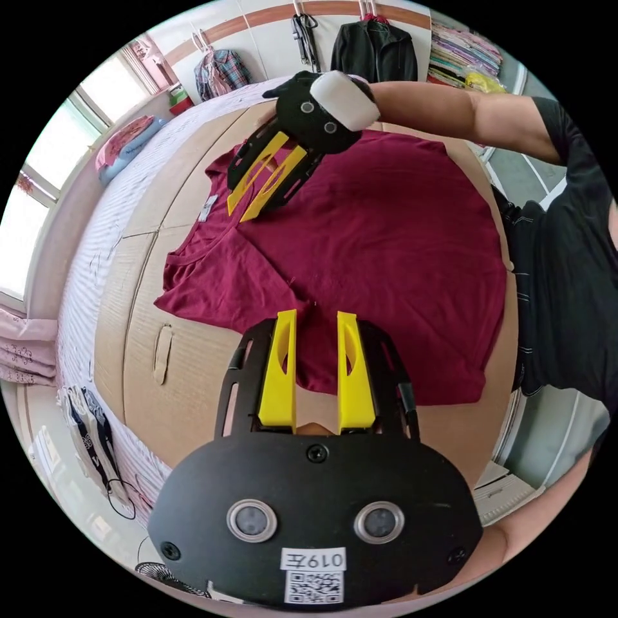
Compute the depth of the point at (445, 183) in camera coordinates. The camera is 323 mm from the point at (445, 183).
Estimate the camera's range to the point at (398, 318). Around 301 mm.
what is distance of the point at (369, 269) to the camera Close to 324 mm.
